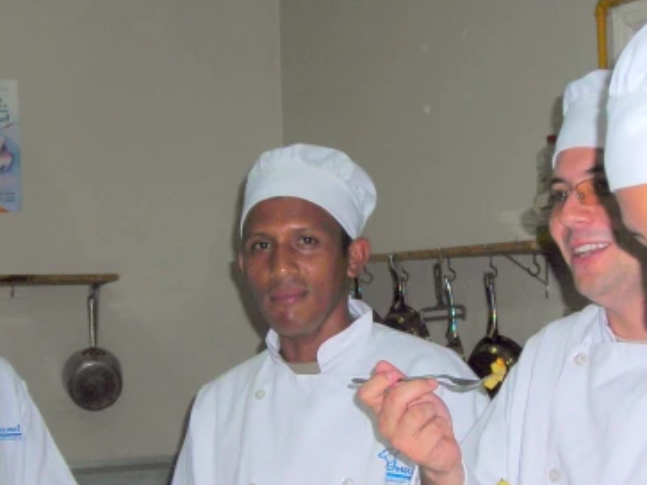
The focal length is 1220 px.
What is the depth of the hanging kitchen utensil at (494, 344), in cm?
308.4
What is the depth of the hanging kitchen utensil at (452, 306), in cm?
323.8
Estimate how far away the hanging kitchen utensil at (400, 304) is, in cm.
342.5
